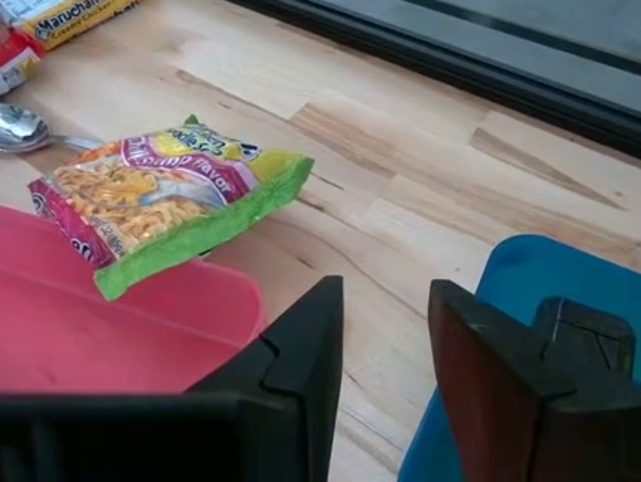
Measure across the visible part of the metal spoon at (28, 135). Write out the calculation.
True span ≈ 2.9 cm
Opposite edges: (25, 151), (34, 113)
Span in the image = √((34 − 25)² + (151 − 113)²) = 39 px
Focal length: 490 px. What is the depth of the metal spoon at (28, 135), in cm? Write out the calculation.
Distance = focal length × true span / span in the image = 490 × 2.9 / 39 = 36.4 cm
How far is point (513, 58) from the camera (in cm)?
177.2
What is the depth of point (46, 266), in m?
0.268
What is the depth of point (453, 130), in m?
0.338
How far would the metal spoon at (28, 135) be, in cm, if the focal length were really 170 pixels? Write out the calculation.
Distance = focal length × true span / span in the image = 170 × 2.9 / 39 = 12.6 cm
